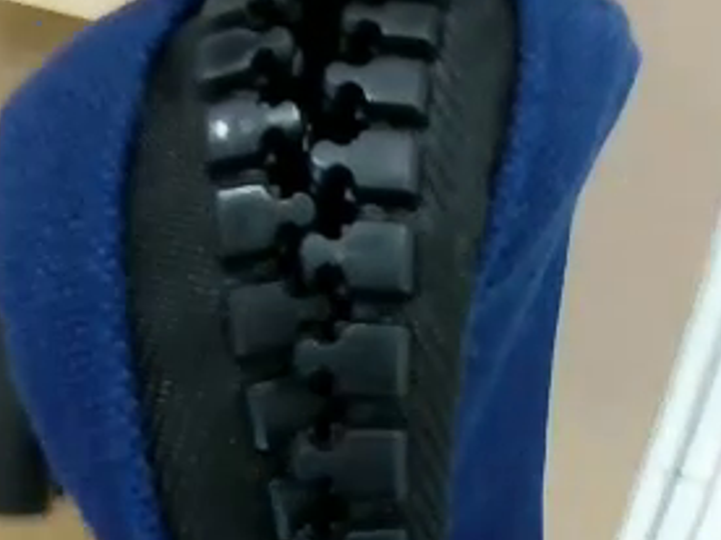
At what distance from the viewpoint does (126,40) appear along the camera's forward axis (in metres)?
0.08

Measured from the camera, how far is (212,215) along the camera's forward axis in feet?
0.25

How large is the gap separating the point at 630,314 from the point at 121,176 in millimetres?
356

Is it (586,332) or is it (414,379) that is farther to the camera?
(586,332)

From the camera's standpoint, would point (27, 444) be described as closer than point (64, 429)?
No

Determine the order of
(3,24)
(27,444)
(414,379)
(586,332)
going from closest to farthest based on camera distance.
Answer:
(414,379) < (27,444) < (3,24) < (586,332)

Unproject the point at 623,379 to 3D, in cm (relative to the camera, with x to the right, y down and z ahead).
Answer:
(11.6, 4.7, 40.5)

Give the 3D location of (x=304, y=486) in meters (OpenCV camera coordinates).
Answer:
(-0.004, 0.017, 0.072)

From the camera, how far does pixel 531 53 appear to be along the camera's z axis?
85 mm

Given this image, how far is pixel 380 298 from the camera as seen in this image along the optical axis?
0.240ft

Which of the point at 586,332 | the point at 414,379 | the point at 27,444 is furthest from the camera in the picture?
the point at 586,332

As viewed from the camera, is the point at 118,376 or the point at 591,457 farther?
the point at 591,457

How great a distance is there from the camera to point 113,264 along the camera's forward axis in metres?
0.07

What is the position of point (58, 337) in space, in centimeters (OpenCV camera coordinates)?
(-2.5, 0.5, 7.7)

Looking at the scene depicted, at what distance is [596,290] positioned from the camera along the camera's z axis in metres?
0.40

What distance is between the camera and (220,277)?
7.5 centimetres

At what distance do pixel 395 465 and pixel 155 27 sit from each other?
0.144ft

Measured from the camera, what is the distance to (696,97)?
40.1 cm

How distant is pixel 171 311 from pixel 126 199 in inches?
0.40

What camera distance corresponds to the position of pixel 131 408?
0.240 ft

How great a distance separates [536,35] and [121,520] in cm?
5.7

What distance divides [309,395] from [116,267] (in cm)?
1.9
